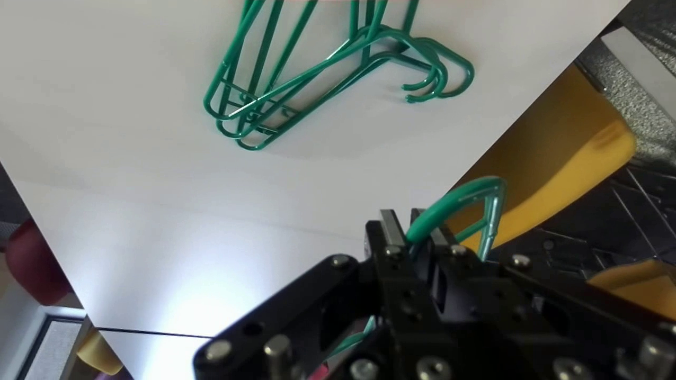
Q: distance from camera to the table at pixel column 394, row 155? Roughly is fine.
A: Depth: 58 cm.
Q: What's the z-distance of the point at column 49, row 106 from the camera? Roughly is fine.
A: 50 cm, roughly.
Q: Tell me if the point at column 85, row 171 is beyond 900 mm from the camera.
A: No
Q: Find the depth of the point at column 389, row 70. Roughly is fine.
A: About 46 cm.
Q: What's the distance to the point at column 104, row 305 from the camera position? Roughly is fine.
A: Looks like 110 cm.
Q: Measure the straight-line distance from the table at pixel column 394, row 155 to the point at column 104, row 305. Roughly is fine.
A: Roughly 104 cm in a straight line.
